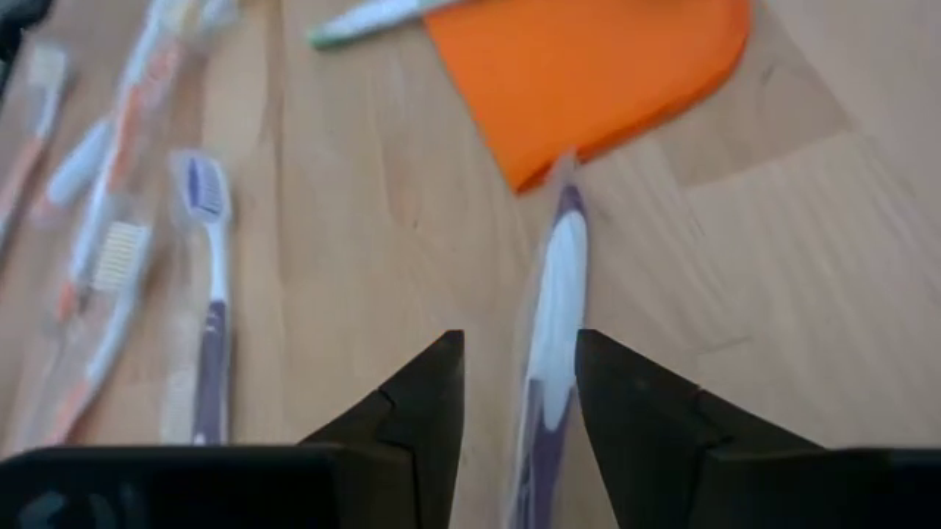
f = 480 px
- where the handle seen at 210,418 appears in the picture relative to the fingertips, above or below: below
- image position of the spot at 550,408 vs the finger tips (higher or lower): lower
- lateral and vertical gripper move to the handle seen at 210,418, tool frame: left 0.101 m and down 0.051 m
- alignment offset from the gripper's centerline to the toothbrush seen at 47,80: left 0.286 m and up 0.062 m
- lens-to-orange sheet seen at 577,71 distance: 0.165 m
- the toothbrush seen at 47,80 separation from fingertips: 0.373 m
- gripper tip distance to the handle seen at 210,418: 0.120 m
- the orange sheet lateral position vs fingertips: right 0.026 m
